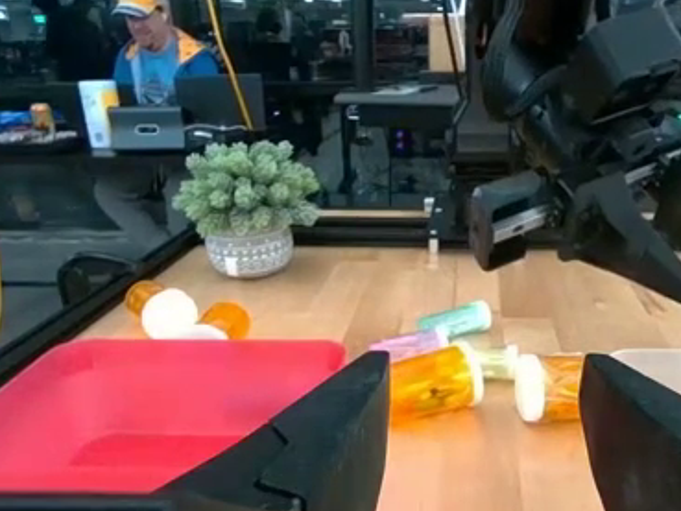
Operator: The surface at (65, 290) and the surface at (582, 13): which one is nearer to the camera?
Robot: The surface at (582, 13).
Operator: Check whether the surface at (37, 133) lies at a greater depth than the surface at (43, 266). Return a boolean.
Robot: False
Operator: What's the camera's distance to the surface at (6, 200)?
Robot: 150 inches.
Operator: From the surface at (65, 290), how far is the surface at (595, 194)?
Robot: 23 inches.
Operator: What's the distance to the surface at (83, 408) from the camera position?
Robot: 16 inches.
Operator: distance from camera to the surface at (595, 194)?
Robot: 11 inches.
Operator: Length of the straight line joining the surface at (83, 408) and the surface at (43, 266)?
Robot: 127 inches.
